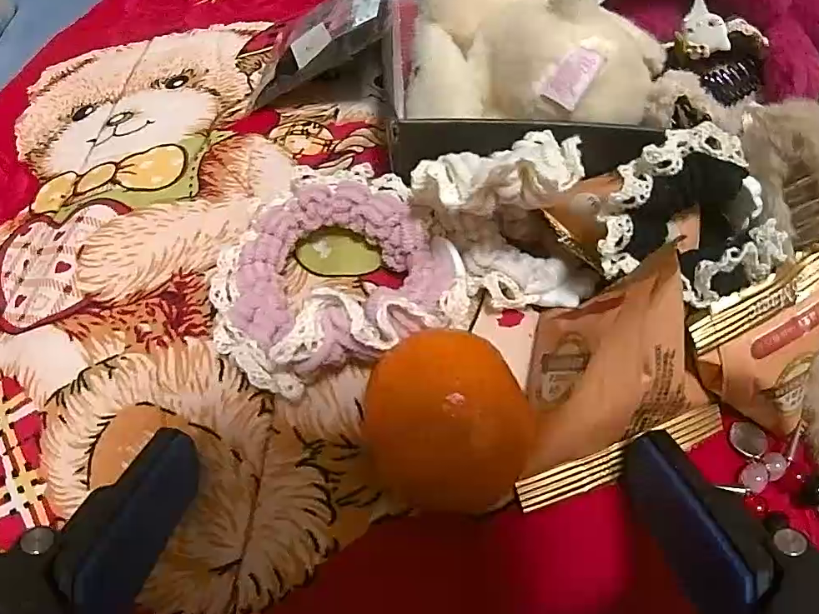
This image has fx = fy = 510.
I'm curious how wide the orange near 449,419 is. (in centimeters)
3.4 centimeters
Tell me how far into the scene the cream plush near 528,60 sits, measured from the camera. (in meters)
0.135 meters
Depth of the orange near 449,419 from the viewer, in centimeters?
9.0 centimeters
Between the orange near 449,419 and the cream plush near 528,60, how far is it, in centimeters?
10.3 centimeters
